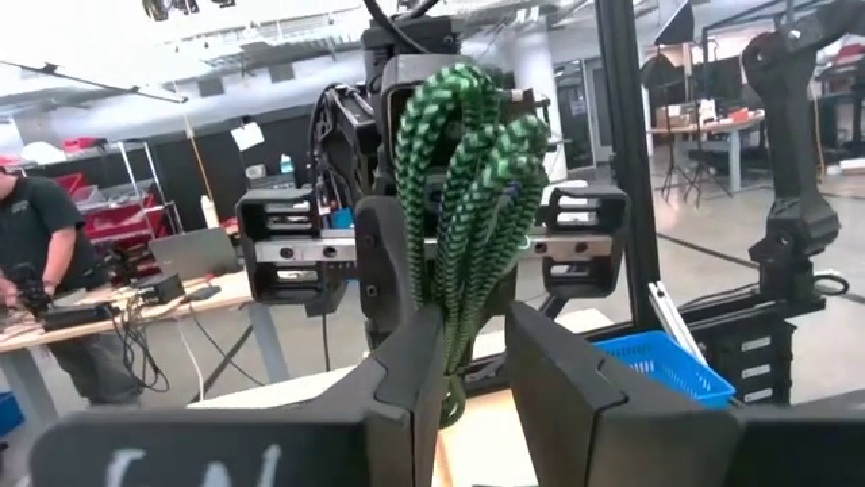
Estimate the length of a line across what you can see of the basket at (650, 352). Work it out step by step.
Actual size ≈ 15.4 cm
Edges: (622, 336), (732, 395)
Apparent size = √((732 − 622)² + (395 − 336)²) = 125 px
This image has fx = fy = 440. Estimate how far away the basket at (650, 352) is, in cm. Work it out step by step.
Depth = focal length × actual size ÷ apparent size = 440 × 15.4 ÷ 125 = 54.2 cm
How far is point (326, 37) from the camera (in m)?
4.412
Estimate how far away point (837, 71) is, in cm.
385.0
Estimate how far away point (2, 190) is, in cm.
203.0
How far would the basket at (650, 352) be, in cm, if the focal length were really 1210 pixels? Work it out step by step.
Depth = focal length × actual size ÷ apparent size = 1210 × 15.4 ÷ 125 = 149.1 cm
